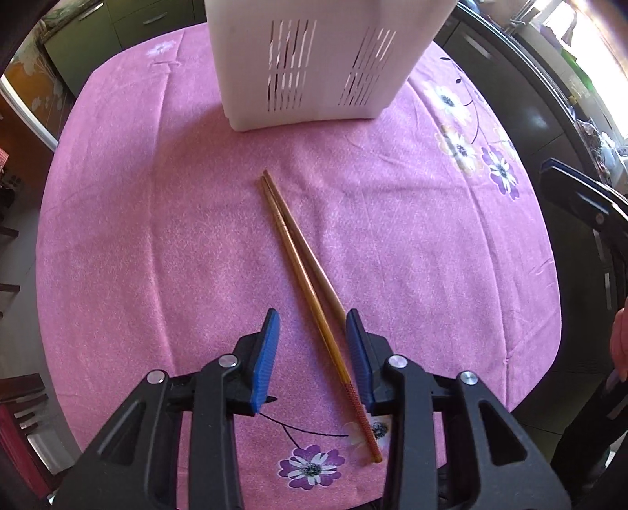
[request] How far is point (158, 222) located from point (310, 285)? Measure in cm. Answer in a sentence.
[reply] The direct distance between point (158, 222) and point (310, 285) works out to 11.2 cm.
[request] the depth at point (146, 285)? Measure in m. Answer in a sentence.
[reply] In camera coordinates, point (146, 285) has a depth of 0.131 m.
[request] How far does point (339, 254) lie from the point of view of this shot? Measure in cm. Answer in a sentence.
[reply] The distance between the lens and point (339, 254) is 15.5 cm.
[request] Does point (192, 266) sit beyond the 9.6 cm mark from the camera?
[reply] Yes.
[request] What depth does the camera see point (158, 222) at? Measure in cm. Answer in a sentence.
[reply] The camera is separated from point (158, 222) by 14.0 cm.
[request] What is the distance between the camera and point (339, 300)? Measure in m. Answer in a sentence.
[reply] From the viewpoint of this photo, point (339, 300) is 0.148 m away.
